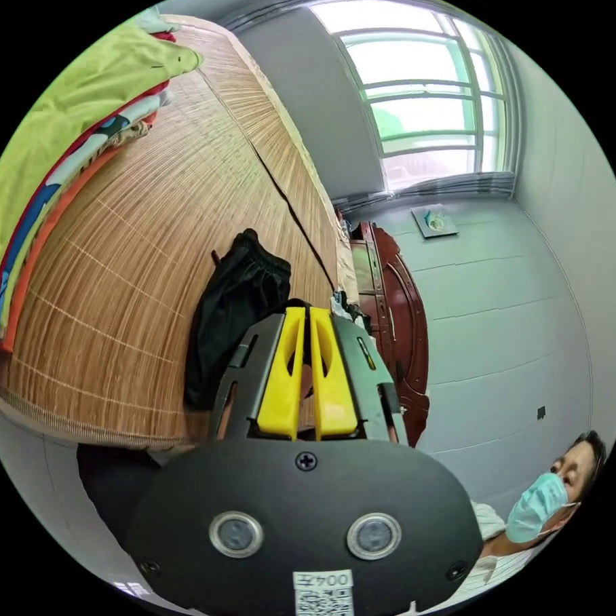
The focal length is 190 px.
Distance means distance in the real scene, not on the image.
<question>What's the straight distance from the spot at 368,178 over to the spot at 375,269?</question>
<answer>approx. 1.86 meters</answer>
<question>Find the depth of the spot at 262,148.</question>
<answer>approx. 0.78 meters</answer>
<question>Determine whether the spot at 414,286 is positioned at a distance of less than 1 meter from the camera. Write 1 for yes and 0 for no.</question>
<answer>0</answer>
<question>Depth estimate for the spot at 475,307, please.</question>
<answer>approx. 2.07 meters</answer>
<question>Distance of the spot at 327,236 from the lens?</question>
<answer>approx. 1.79 meters</answer>
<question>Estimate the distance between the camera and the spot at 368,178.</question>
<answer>approx. 2.92 meters</answer>
